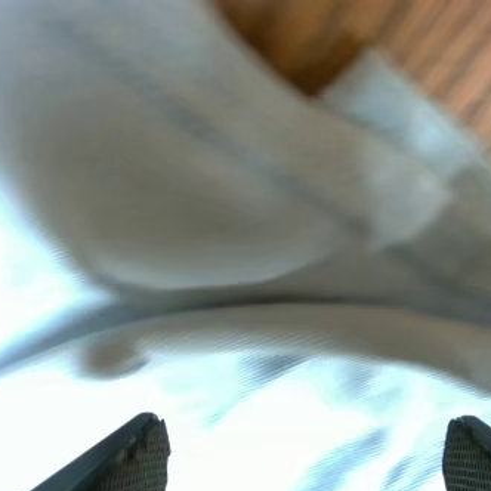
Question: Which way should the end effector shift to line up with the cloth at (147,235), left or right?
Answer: Easy: left.

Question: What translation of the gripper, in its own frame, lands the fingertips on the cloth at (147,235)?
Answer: You'd move 3.4 cm left, 3.4 cm up and 2.4 cm forward.

